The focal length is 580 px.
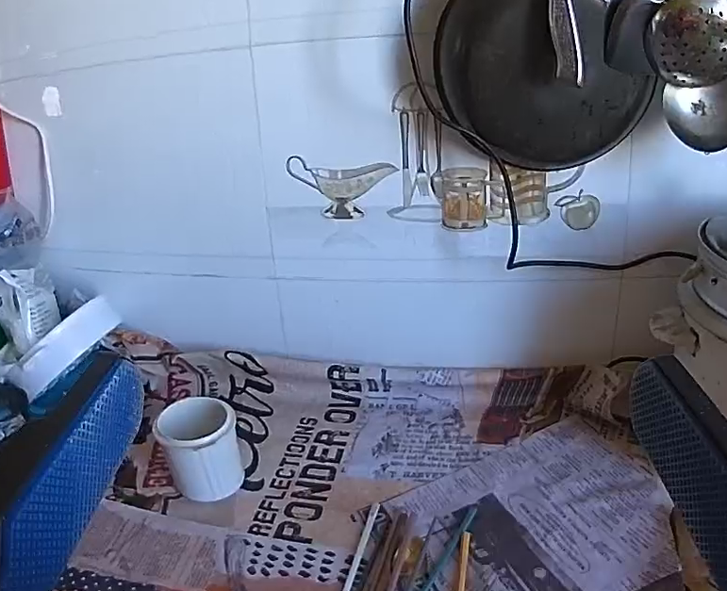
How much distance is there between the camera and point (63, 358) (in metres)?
0.653

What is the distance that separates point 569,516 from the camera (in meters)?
0.557

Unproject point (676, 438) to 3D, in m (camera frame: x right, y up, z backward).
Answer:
(0.055, -0.028, -0.091)

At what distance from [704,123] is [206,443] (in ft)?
1.998

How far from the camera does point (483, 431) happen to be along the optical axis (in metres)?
0.704

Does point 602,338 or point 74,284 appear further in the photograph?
point 74,284

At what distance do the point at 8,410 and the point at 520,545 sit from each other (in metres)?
0.630

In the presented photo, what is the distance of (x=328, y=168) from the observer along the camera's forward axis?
67.6cm

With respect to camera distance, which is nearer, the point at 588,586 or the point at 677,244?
the point at 588,586

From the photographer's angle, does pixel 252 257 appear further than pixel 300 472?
Yes

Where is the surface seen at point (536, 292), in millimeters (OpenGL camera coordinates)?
(213, 0, -699)

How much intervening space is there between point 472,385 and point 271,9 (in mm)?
527

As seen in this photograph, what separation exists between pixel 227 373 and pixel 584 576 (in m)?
0.533

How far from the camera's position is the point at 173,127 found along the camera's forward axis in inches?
27.08

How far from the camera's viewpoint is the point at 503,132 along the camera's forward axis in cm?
55.9

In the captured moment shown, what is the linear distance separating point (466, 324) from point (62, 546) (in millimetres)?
680

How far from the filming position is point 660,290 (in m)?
0.669

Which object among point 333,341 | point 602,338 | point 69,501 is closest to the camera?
point 69,501

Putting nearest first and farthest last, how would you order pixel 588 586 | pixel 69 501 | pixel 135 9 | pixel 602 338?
pixel 69 501
pixel 588 586
pixel 135 9
pixel 602 338

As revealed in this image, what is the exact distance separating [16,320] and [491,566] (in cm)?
61.5

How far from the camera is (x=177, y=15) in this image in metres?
0.623

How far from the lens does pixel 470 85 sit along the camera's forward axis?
53.7 centimetres

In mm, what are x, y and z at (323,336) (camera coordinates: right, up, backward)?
(-53, -55, -778)
